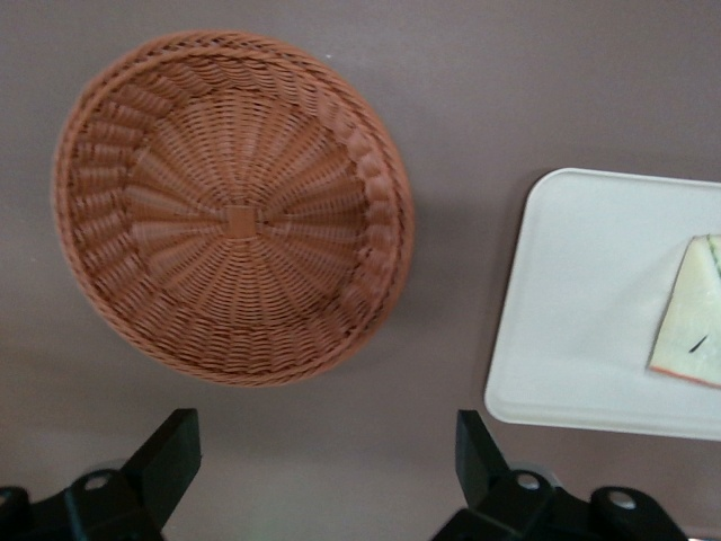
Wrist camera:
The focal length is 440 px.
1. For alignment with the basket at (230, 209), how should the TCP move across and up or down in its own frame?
Left: 0.106m; up: 0.073m
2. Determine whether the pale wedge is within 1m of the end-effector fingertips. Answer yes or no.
Yes
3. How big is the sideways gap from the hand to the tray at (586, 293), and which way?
Right: 0.231m
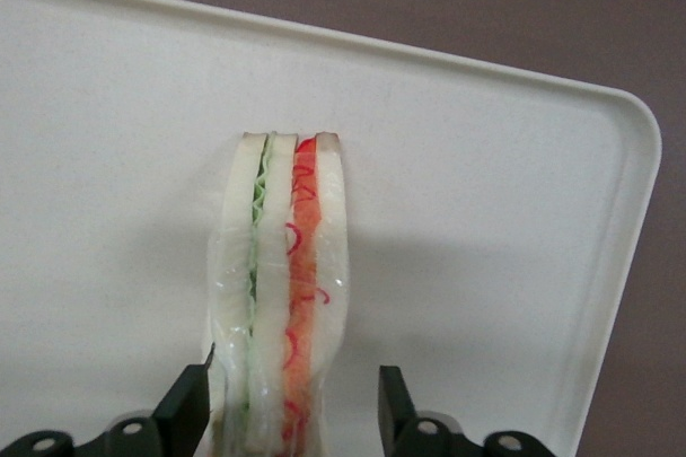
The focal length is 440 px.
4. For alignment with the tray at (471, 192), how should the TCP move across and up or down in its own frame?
Right: 0.088m; up: 0.067m
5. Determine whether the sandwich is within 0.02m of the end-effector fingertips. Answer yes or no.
No
